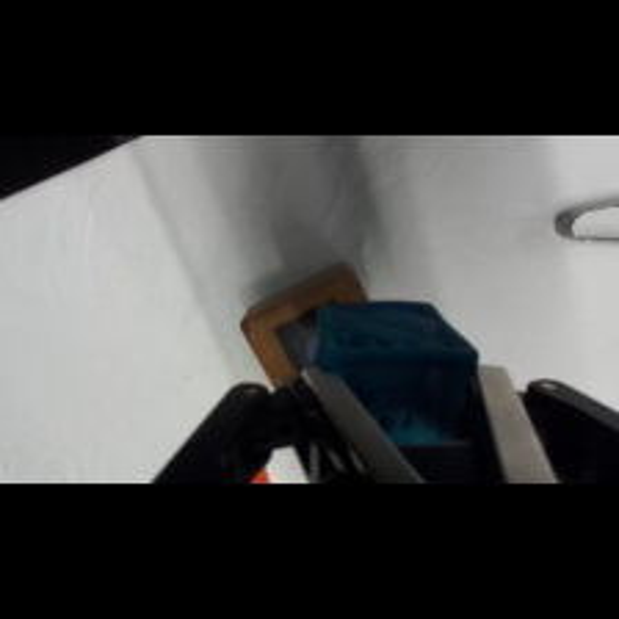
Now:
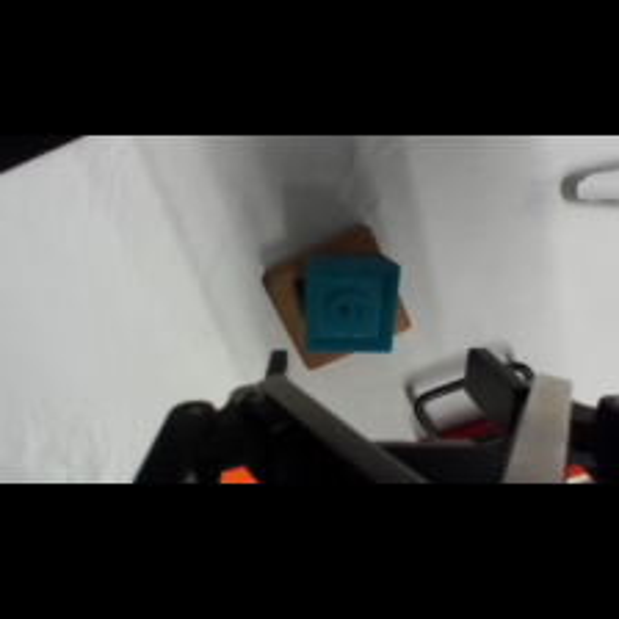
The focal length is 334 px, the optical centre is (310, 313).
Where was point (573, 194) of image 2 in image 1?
[569, 232]
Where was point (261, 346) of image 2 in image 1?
hidden
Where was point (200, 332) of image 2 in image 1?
[179, 376]
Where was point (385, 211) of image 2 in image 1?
[372, 250]
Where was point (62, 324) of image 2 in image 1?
[32, 369]
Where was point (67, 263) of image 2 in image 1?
[38, 306]
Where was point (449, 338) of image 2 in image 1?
hidden
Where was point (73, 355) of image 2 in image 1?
[45, 400]
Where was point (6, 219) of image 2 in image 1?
out of view
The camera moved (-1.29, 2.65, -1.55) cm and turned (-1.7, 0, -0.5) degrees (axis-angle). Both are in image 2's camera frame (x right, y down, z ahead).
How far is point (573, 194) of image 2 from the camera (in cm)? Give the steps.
Same point in image 1: (569, 232)
Lens distortion: small
Without the rotation = (569, 232) rotated by (1.7, 0, 0.5) degrees = (572, 224)
Shift in y = 224 - 194 = 30 px
Pixels from centre = 224 - 313 = -89 px
Depth = (focal length · move down - pixels from centre · move ahead) / shift = (334 · 2.65 - (-89) · (-1.55)) / 30 = (885.1 - 137.95) / 30 = 747.15 / 30 = 24.9 cm
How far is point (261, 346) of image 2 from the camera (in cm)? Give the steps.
Same point in image 1: hidden, so can't triangulate
Depth by eye ≈ 30.2 cm
